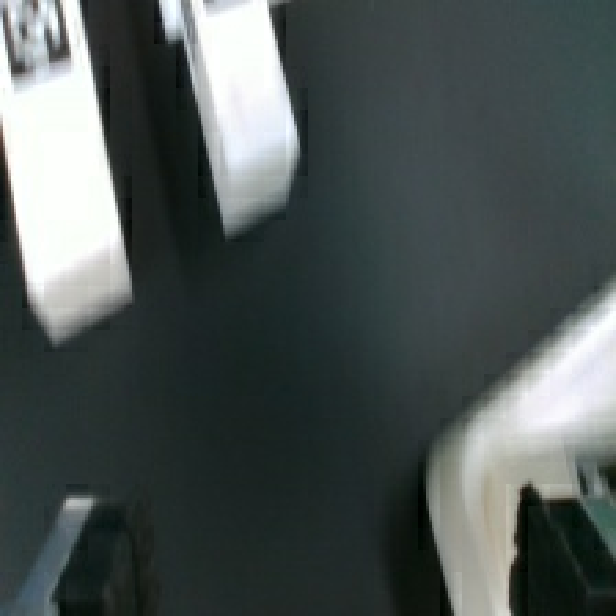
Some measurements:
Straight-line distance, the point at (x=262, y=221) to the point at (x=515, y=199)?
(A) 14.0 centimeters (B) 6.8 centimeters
(A) 14.0 centimeters

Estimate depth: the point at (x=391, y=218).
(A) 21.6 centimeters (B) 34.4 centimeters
(A) 21.6 centimeters

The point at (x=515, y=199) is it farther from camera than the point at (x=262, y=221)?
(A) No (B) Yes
(B) Yes

